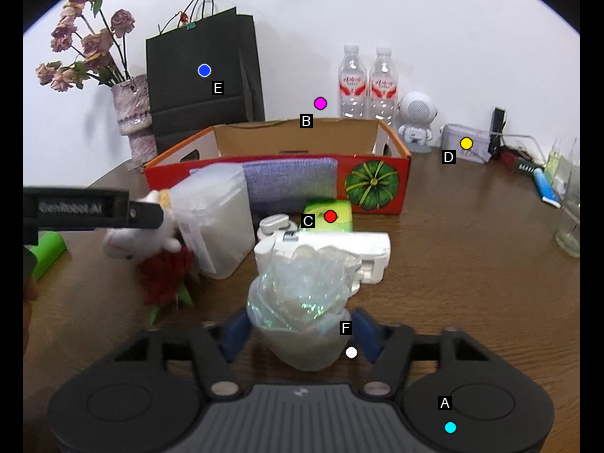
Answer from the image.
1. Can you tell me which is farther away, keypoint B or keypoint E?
keypoint B
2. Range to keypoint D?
0.435 m
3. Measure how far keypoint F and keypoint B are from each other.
0.540 m
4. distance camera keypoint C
0.248 m
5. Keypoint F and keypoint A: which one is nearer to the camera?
keypoint A
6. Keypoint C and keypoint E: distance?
0.428 m
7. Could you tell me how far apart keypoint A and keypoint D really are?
0.576 m
